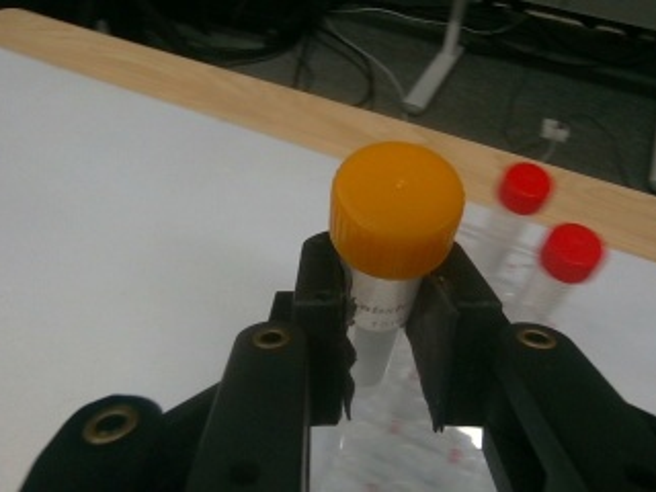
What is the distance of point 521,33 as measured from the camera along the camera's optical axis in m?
1.724

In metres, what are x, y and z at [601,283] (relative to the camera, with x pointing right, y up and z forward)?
(0.185, -0.026, 0.297)

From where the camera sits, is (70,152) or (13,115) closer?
(70,152)

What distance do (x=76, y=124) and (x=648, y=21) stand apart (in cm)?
156.7

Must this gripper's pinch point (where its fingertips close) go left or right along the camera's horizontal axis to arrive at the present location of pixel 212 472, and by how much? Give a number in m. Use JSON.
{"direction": "left", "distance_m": 0.023}

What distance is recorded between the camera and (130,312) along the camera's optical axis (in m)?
0.280

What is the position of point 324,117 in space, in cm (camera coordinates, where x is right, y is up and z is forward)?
(-0.3, 12.5, 43.4)

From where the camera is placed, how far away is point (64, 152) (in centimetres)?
37.2

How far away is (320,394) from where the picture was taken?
79 mm

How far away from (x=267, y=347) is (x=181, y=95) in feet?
1.458

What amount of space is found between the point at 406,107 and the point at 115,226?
1.236 meters

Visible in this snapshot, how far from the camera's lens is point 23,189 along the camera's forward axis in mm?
346

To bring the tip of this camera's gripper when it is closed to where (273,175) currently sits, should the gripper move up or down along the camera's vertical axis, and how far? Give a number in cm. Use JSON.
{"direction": "up", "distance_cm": 6.3}

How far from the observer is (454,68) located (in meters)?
1.572

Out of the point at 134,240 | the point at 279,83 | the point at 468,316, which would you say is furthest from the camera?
the point at 279,83

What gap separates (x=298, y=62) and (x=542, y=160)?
2.938ft

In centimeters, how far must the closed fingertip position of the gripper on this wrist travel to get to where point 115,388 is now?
20.3

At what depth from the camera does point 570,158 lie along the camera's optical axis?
1287 mm

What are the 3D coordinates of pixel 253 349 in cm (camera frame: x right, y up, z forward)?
(-1.1, -1.6, 6.9)

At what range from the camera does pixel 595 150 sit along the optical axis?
1313 mm

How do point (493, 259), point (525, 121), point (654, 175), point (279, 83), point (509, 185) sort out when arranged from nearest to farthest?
point (509, 185), point (493, 259), point (654, 175), point (525, 121), point (279, 83)

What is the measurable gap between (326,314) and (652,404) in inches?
10.34

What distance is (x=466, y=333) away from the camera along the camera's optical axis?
0.075 m

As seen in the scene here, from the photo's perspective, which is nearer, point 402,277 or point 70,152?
point 402,277

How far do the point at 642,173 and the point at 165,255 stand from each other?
1.403m

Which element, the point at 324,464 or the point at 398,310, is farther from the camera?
the point at 324,464

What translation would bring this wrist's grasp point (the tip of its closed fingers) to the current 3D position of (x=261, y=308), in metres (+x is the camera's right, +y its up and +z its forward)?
(-0.052, -0.033, 0.170)
